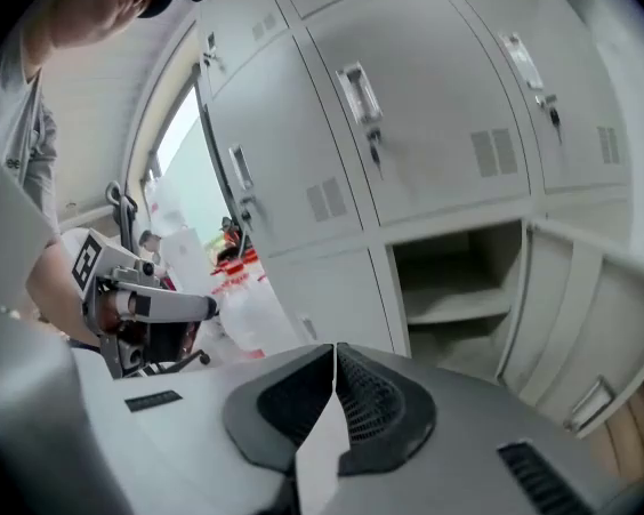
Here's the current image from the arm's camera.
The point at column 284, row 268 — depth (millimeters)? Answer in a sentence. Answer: From the lens, the point at column 284, row 268 is about 422 mm away.
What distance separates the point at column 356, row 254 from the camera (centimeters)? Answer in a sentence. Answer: The point at column 356, row 254 lies at roughly 33.4 cm from the camera.
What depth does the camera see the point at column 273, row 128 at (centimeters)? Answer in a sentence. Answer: Along the camera's viewing axis, the point at column 273, row 128 is 29.7 cm out.
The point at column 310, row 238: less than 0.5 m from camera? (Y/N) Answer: Y
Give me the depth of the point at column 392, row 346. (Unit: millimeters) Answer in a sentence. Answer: In camera coordinates, the point at column 392, row 346 has a depth of 393 mm.
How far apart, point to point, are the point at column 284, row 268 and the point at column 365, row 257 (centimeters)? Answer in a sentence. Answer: The distance from the point at column 284, row 268 to the point at column 365, row 257 is 20.2 cm.
